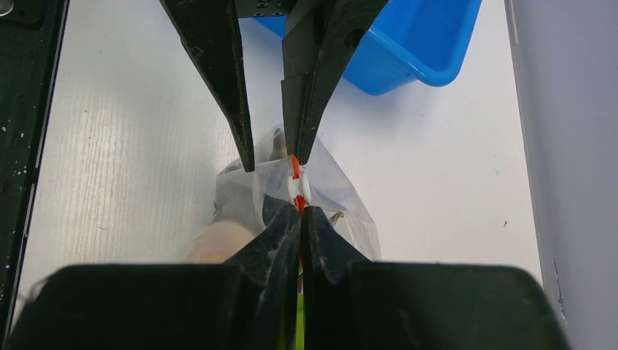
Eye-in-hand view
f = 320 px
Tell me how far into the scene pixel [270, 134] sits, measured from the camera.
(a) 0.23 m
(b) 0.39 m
b
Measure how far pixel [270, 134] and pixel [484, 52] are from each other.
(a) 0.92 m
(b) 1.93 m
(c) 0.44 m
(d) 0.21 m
c
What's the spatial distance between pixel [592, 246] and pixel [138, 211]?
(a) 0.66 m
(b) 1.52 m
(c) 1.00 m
a
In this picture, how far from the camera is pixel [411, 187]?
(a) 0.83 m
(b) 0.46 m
b
